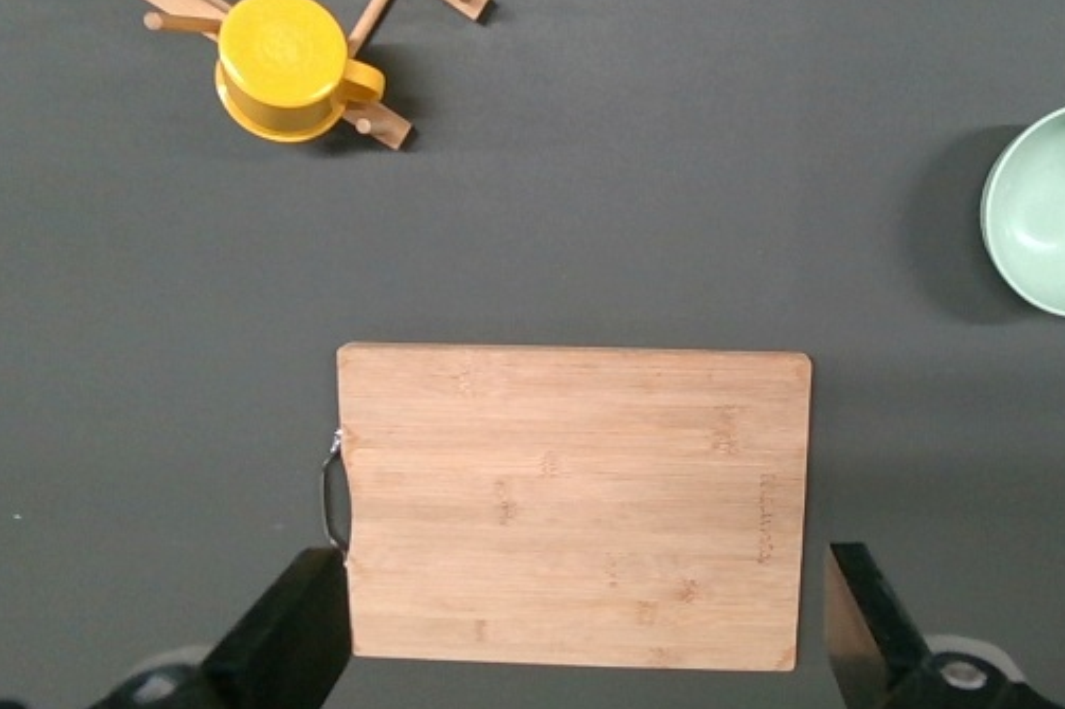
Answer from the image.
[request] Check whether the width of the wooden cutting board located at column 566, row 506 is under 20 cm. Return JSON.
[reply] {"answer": false}
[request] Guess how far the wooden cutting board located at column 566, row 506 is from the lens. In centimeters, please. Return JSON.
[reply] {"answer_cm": 59.2}
